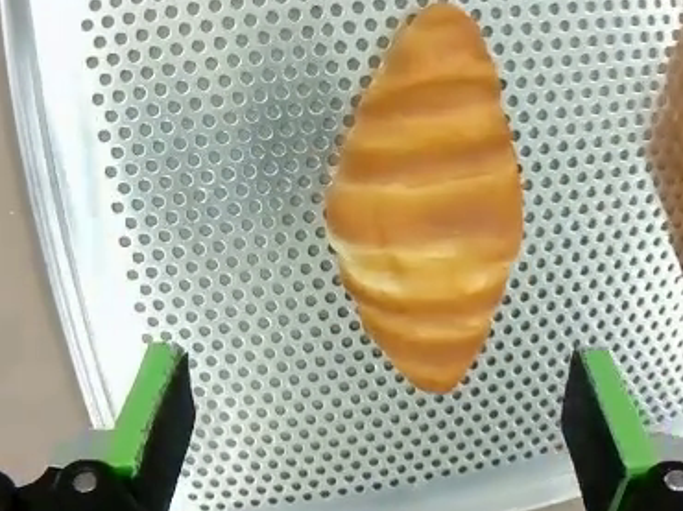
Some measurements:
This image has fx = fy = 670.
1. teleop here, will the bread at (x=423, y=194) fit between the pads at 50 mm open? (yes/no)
No.
